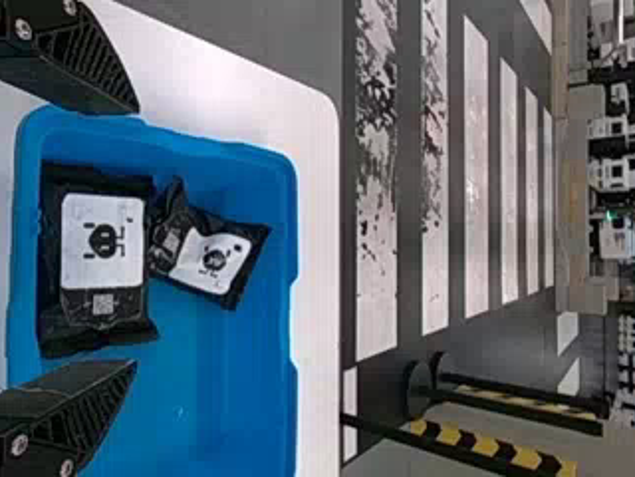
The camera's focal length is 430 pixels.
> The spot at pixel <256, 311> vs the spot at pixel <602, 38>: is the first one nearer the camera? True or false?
true
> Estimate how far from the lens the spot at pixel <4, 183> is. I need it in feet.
1.0 ft
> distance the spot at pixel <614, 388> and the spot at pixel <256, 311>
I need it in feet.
39.8 ft
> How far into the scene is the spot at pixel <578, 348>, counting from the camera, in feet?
23.6 ft
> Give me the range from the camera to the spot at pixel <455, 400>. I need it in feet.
7.6 ft
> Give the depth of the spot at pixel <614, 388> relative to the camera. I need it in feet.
32.7 ft
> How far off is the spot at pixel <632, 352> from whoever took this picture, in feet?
31.7 ft
